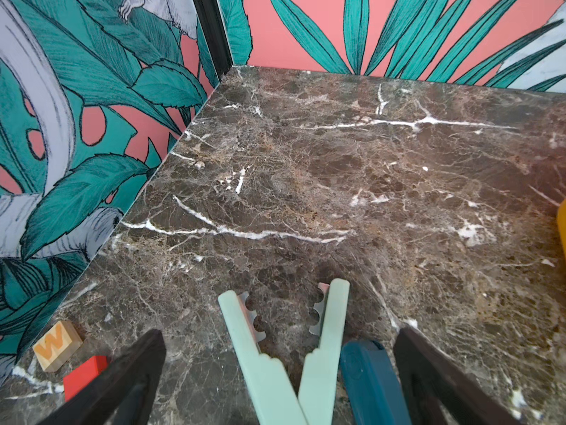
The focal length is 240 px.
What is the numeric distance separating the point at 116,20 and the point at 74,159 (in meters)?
0.176

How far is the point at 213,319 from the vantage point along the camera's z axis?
236 millimetres

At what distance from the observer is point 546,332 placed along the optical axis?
20.5cm

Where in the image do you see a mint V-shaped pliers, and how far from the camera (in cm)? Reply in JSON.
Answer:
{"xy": [275, 371], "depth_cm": 18.7}

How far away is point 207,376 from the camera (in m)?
0.213

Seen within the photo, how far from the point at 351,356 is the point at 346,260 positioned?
3.42 inches

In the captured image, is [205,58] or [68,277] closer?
[68,277]

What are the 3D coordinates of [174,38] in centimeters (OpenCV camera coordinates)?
(-18.1, -27.1, 38.5)

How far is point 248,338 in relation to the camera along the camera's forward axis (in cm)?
20.1

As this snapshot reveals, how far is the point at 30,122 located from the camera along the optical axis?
23.7 centimetres

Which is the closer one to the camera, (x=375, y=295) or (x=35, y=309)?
(x=375, y=295)

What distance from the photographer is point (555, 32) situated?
1.036 ft

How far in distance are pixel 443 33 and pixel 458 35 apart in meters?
0.021

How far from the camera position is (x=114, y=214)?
1.163 ft

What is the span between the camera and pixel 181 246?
28.0 cm

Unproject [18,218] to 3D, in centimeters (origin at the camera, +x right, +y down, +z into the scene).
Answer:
(-28.2, 0.6, 24.6)

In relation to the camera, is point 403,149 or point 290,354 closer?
point 290,354

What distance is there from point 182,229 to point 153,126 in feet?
0.653
